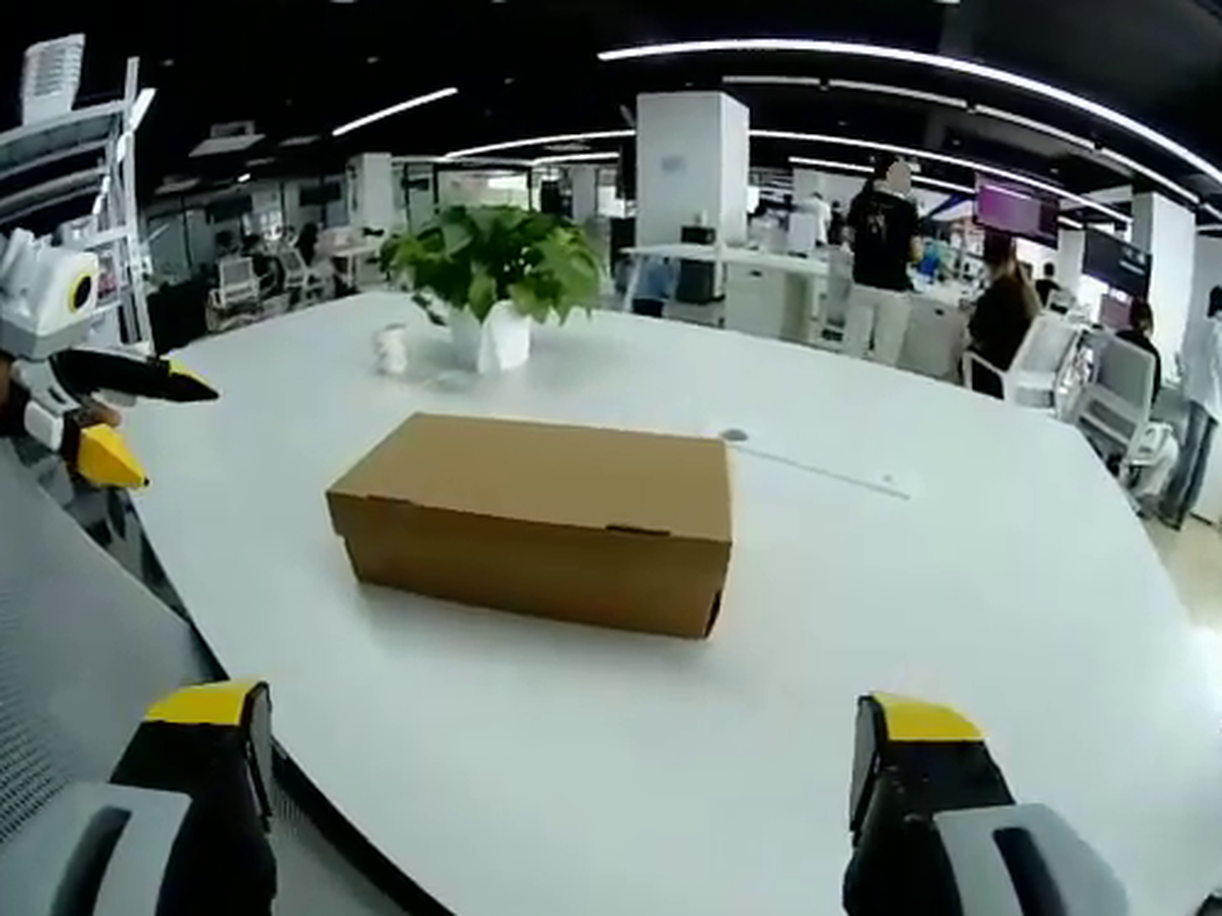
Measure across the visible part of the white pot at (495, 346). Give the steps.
Actual size ≈ 13.6 cm
Opposite edges: (456, 345), (530, 331)
Apparent size = √((530 − 456)² + (345 − 331)²) = 75 px
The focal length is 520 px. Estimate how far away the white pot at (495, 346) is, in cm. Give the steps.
Depth = focal length × actual size / apparent size = 520 × 13.6 / 75 = 94.3 cm
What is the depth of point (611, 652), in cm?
34.2
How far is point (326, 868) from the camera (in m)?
0.207
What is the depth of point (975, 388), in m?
2.002
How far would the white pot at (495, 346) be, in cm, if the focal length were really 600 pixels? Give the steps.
Depth = focal length × actual size / apparent size = 600 × 13.6 / 75 = 108.8 cm
